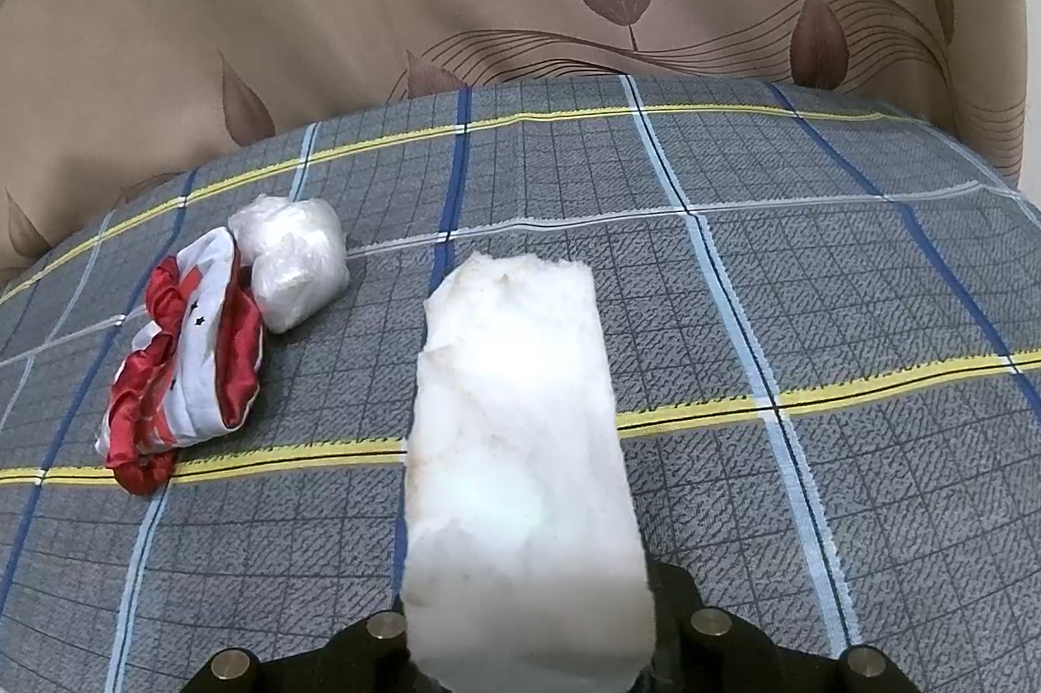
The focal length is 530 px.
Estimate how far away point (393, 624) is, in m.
0.08
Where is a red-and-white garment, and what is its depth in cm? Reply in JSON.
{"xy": [186, 386], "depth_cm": 14.7}
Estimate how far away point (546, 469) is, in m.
0.07
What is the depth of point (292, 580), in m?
0.13
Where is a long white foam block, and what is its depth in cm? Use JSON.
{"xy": [526, 598], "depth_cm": 6.5}
